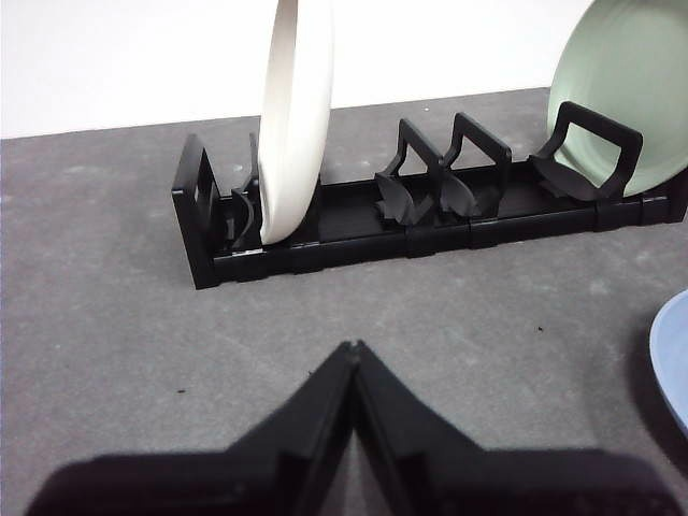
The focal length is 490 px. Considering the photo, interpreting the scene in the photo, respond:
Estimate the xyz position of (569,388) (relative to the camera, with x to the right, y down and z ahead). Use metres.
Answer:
(0.118, 0.070, 0.266)

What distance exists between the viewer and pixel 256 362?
29.1 cm

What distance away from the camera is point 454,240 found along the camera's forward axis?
0.38 m

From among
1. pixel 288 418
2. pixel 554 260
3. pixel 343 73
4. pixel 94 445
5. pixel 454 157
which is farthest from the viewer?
pixel 343 73

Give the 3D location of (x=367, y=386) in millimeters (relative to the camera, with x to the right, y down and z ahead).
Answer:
(3, 27, 101)

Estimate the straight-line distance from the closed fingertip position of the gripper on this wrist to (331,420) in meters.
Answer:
0.03

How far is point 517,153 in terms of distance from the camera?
0.56 m

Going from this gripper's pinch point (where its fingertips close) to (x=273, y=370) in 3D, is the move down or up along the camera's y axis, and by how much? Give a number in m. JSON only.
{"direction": "down", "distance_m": 0.036}

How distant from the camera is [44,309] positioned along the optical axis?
343mm

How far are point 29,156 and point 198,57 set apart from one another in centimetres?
24.8

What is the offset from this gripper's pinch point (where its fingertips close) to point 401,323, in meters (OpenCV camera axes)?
(0.031, 0.012, 0.193)

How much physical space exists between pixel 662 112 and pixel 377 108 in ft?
1.33

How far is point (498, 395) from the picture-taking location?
26.4 centimetres

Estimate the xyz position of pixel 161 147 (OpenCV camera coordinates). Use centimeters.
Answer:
(-23.8, -13.9, 61.3)

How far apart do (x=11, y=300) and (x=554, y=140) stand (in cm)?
47.4

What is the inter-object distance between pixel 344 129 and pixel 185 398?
46.0 cm

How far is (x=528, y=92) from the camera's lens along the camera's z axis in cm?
75.0

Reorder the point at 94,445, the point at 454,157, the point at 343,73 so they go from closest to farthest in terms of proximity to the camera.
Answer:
1. the point at 94,445
2. the point at 454,157
3. the point at 343,73

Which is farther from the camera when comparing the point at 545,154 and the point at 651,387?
the point at 545,154

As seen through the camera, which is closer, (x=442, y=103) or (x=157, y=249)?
(x=157, y=249)

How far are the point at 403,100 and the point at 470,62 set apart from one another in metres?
0.11

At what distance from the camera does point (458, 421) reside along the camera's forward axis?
25.1 centimetres

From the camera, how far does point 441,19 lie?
699 mm

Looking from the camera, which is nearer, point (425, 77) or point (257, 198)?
point (257, 198)

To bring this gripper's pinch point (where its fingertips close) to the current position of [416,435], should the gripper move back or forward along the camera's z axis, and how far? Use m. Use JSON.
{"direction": "back", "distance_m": 0.041}

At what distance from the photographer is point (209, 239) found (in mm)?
348

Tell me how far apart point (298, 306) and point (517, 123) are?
1.475 feet
